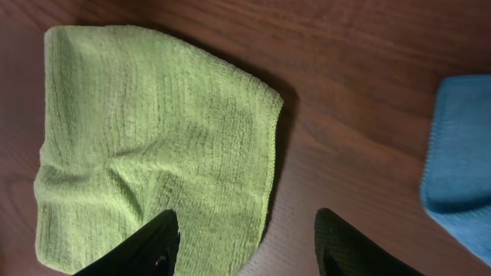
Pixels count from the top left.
**Question:** What is the depth gap between the gripper fingertips and the fabric seen at (456, 191), along the approach direction only (cm)?
**Answer:** 5.6

**Question:** which way to nudge the arm for the fabric seen at (456, 191), left or right
**Answer:** right

**Question:** How far left/right must the TCP travel to sit in line with the green cloth seen at (163, 117) (cm)?
**Answer:** left: 7.8

**Question:** Range to the green cloth seen at (163, 117) (cm)?
**Answer:** 24.0

